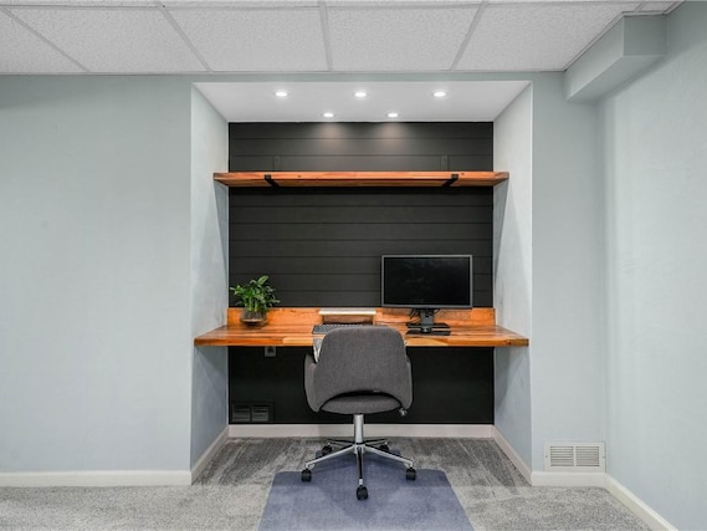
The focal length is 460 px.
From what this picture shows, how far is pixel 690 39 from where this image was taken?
1.98 m

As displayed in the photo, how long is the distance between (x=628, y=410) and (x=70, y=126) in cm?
351

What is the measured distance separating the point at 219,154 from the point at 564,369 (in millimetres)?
2636

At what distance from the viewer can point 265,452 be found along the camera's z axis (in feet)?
10.3

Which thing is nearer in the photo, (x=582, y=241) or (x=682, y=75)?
(x=682, y=75)

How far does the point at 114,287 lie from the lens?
2.72 meters

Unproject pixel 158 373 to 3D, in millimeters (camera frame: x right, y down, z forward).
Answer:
(-1145, 634, 2714)

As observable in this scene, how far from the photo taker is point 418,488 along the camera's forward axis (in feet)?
8.60

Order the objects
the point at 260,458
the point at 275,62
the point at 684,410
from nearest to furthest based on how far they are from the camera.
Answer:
the point at 684,410, the point at 275,62, the point at 260,458

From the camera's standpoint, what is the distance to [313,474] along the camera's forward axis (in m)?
2.80

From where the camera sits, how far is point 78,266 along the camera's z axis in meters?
2.72

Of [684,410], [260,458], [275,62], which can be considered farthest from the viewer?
[260,458]

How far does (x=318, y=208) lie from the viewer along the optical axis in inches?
136

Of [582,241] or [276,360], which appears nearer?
[582,241]

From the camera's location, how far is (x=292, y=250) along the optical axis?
137 inches

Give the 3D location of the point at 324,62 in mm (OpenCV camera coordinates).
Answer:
(-159, -1130, 2578)

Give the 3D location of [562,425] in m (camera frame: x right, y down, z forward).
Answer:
(1.21, 0.93, 2.68)

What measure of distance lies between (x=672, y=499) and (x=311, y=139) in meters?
2.99

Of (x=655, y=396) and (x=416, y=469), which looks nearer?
(x=655, y=396)

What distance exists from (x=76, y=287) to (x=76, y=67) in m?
1.26

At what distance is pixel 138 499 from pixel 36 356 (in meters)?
1.03

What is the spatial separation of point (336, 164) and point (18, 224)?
2.05 meters

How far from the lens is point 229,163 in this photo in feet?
11.4
